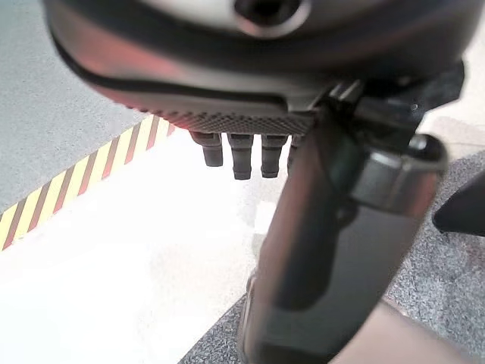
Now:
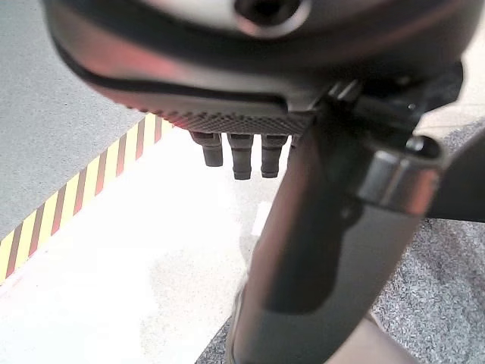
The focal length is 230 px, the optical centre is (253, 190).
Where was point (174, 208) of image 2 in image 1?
[199, 187]
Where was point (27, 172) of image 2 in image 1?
[62, 133]
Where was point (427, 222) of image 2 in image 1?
[445, 236]
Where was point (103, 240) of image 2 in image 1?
[127, 207]
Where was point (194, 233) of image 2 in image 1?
[215, 214]
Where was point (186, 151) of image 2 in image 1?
hidden
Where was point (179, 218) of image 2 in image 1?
[202, 197]
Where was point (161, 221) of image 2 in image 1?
[185, 198]
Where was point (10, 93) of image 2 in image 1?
[53, 56]
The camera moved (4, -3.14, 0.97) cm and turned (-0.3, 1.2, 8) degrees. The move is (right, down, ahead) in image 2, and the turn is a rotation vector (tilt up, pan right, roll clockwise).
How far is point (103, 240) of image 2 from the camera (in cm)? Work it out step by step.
In image 1: (127, 207)
Lens distortion: small
Corrected for the turn = (127, 207) rotated by (0.3, -1.2, -8) degrees = (124, 224)
Disparity in x = 124 - 103 = 21 px
Pixels from centre = 124 - 253 = -129 px
Depth = (focal length * move right - pixels from centre * move ahead) / disparity = (230 * 4 - (-129) * 0.97) / 21 = (920 - (-125.13)) / 21 = 1045.13 / 21 = 49.8 cm
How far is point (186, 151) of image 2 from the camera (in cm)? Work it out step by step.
In image 1: hidden, so can't triangulate
Estimated depth ≈ 55.4 cm
